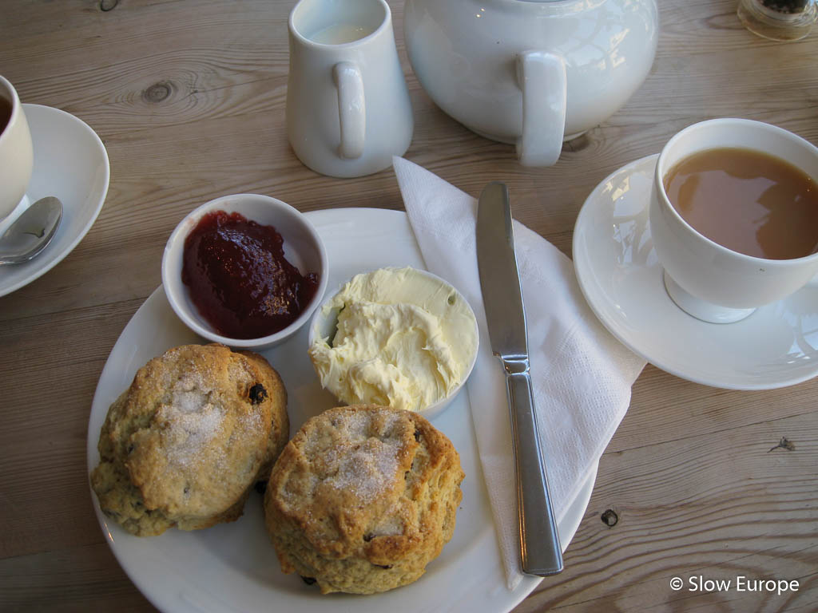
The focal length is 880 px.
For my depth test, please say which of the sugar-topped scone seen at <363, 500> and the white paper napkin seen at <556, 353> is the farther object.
The white paper napkin is more distant.
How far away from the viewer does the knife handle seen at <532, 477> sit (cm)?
Looks like 39.5 centimetres.
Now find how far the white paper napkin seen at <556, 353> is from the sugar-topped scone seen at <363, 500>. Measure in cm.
That's roughly 12.8 centimetres.
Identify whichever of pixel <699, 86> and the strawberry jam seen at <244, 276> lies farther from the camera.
My answer is pixel <699, 86>.
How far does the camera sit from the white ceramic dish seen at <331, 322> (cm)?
43.6 centimetres or so.
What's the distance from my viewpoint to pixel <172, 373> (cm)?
It's about 39.8 centimetres away.
